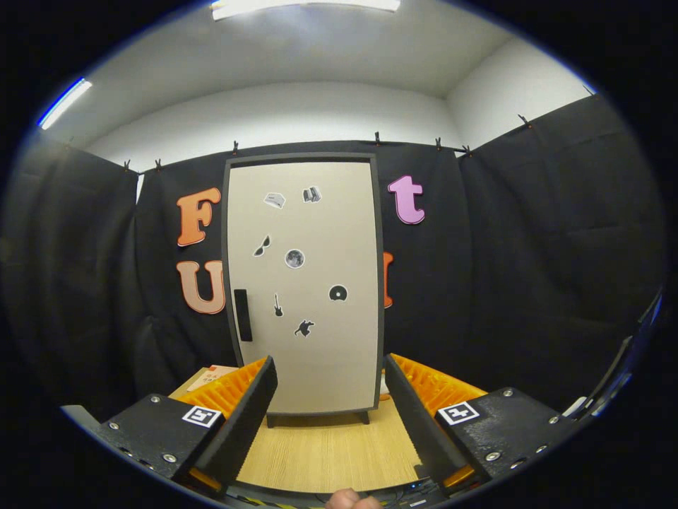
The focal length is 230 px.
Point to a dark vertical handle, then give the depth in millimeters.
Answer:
(242, 314), 412 millimeters

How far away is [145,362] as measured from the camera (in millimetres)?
759

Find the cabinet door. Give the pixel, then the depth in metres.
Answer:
(323,339), 0.420 metres

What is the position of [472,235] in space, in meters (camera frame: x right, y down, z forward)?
(0.706, -0.124, 1.081)

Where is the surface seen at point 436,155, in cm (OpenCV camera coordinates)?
(53.8, -62.1, 108.1)

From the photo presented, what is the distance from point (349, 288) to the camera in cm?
42.7

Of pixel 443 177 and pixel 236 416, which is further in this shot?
pixel 443 177

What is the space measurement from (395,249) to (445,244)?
255 mm

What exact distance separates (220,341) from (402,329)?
87.8 cm

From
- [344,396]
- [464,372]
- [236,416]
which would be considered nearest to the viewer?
[236,416]

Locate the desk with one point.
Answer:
[327, 445]

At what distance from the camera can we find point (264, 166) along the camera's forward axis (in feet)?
1.411

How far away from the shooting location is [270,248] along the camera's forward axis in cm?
42.3

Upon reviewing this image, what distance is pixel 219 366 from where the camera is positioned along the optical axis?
77.4cm

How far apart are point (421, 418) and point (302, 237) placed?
0.384 m

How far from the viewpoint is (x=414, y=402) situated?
0.085 meters

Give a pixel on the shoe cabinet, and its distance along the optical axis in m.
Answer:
[305, 283], 0.421 m

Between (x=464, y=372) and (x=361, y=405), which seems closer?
(x=361, y=405)

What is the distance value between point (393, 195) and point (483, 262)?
1.992ft

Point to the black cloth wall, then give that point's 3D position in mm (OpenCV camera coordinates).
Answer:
(506,269), at (812, 73, 903)

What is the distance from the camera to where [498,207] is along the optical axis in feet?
3.088

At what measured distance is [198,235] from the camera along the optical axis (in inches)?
37.17
